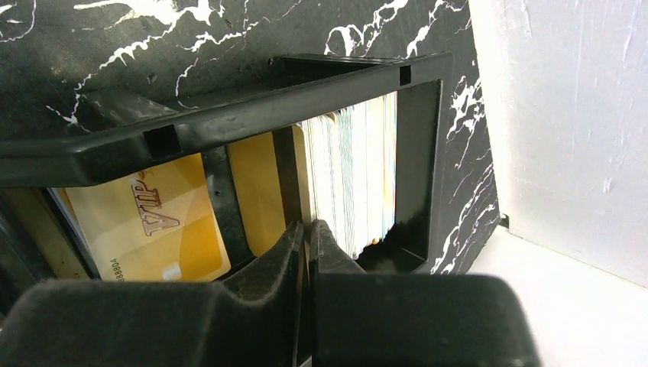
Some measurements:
Q1. How far from the camera would you say point column 440, row 15 is? (Unit: cm) Digits only.
A1. 25.1

Q2. How far from the camera would you say point column 35, row 227 is? (Unit: cm) Digits only.
A2. 10.8

Q3. How far from the camera would you say point column 39, row 241 is? (Unit: cm) Digits only.
A3. 10.9

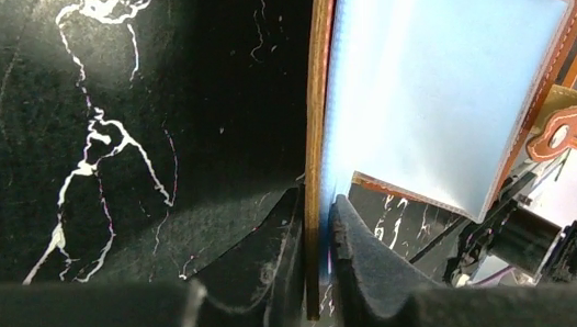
Q4. How far from the camera would you say point column 114, row 201 is? (Unit: cm) Digits only.
A4. 12.9

Q5. How far from the camera would you say point column 26, row 0 is? (Unit: cm) Digits only.
A5. 9.2

Q6. How far from the camera would you say point column 325, row 35 is? (Unit: cm) Digits only.
A6. 9.7

